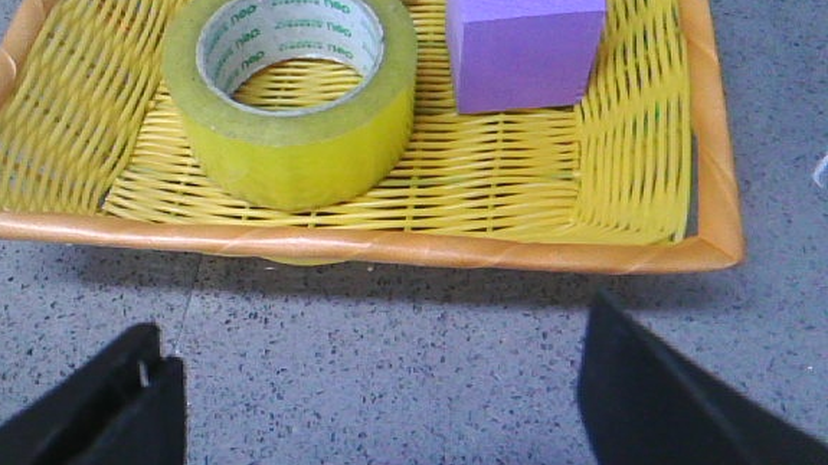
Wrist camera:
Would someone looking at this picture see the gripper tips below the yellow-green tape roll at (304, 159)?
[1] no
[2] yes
[2] yes

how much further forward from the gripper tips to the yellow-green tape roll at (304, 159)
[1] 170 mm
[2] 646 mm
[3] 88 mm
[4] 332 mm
[1] 170 mm

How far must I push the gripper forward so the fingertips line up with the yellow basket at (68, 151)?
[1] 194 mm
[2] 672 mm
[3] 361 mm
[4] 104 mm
[1] 194 mm

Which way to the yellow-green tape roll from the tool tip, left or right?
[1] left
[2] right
[1] left

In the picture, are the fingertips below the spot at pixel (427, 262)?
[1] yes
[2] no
[1] yes

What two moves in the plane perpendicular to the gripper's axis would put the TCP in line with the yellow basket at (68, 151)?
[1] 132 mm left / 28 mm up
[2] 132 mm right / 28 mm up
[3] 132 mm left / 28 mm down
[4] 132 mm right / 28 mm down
[3] 132 mm left / 28 mm down

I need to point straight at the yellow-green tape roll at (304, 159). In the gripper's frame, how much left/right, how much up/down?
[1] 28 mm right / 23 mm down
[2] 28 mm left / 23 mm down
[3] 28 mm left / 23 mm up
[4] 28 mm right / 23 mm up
[2] 28 mm left / 23 mm down

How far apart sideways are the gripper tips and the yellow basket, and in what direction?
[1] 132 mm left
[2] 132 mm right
[1] 132 mm left

